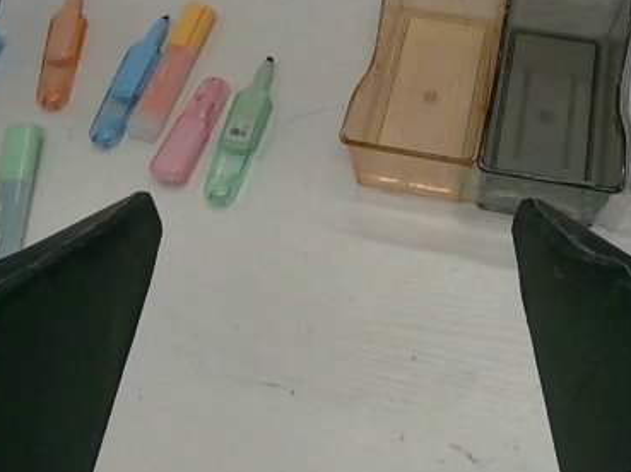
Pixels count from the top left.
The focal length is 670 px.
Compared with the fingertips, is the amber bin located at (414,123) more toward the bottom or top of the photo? The amber bin located at (414,123) is nearer the top of the photo than the fingertips.
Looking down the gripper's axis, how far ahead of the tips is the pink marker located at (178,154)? Around 19.9 cm forward.
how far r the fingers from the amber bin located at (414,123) 32.3 cm away.
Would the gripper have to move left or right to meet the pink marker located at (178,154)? I'm going with left.
